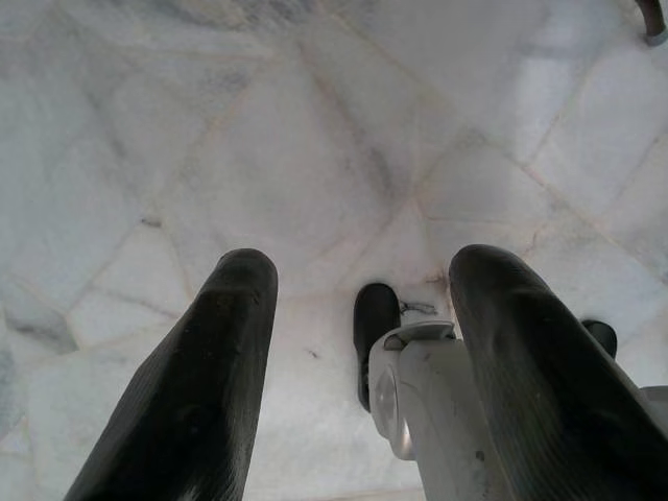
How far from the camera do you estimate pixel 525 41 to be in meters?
0.66

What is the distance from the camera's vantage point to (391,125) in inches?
25.65

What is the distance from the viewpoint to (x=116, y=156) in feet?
2.14

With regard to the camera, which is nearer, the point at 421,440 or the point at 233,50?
the point at 421,440

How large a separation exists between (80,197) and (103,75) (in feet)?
0.63

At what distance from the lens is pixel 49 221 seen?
2.156 feet

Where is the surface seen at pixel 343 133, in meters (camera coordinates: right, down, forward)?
(0.012, -0.179, 0.651)

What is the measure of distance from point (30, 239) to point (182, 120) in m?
0.30

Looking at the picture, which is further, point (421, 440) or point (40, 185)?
point (40, 185)

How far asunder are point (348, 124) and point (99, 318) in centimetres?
48.5

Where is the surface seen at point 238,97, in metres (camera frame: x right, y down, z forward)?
(-0.149, -0.234, 0.651)

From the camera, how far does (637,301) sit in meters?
0.66

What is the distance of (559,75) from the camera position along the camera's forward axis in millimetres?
659

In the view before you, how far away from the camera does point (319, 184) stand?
0.65 metres

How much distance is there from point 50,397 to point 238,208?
416 mm

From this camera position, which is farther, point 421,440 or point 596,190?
point 596,190

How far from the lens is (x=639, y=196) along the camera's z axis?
657 millimetres

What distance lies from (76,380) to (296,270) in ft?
1.26

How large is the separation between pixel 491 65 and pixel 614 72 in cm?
19.3

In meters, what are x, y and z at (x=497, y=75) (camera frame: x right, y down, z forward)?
(0.249, -0.270, 0.657)

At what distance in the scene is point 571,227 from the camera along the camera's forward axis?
656 mm
